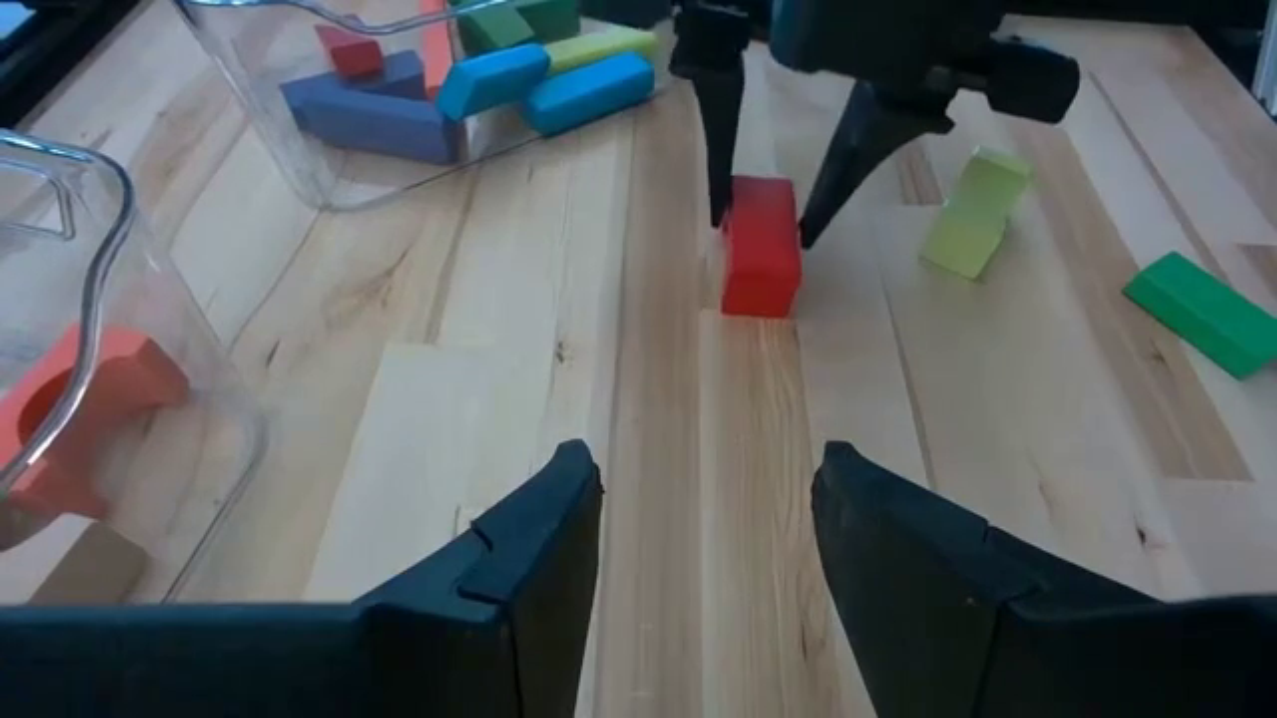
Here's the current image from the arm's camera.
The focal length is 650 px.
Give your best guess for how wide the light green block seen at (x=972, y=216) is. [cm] 2.9 cm.
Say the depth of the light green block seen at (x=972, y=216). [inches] 11.7 in.
